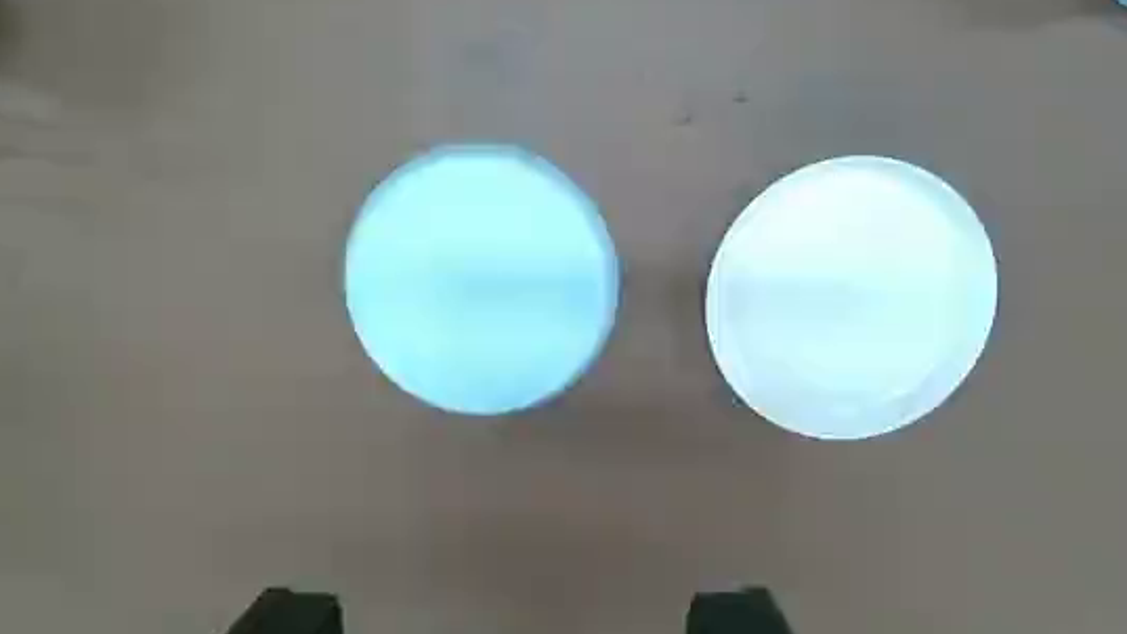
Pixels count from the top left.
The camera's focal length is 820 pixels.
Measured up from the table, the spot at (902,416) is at 1.8 cm.
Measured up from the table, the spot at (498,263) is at 2.7 cm.
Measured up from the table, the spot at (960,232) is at 2.0 cm.
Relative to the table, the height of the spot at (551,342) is 2.8 cm.
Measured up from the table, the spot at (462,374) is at 2.7 cm.
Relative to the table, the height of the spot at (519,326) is 2.8 cm.
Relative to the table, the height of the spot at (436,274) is 2.8 cm.
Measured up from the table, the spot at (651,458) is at 0.0 cm.
